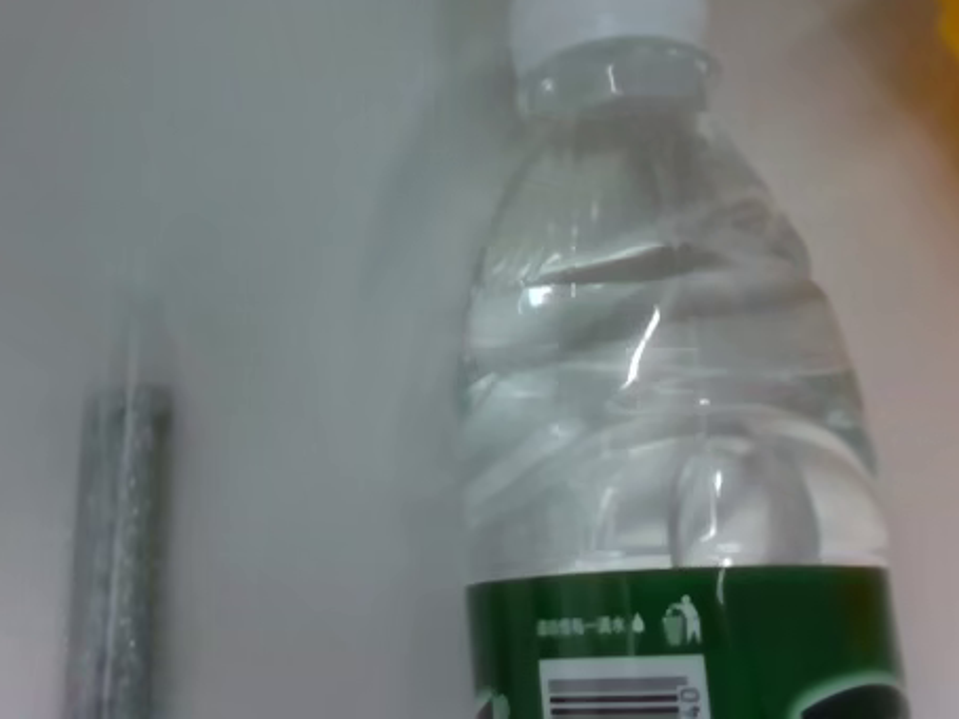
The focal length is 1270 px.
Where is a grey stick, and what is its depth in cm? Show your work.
Location: (121, 551)
Endpoints: (76, 508), (169, 514)
Size in the image = √((169 - 76)² + (514 - 508)²) = 93 px
Actual size ≈ 1.4 cm
Depth = focal length × actual size / size in the image = 1270 × 1.4 / 93 = 19.1 cm
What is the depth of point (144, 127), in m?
0.22
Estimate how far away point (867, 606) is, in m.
0.17
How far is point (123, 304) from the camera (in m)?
0.21
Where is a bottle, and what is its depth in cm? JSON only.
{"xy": [652, 363], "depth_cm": 18.0}
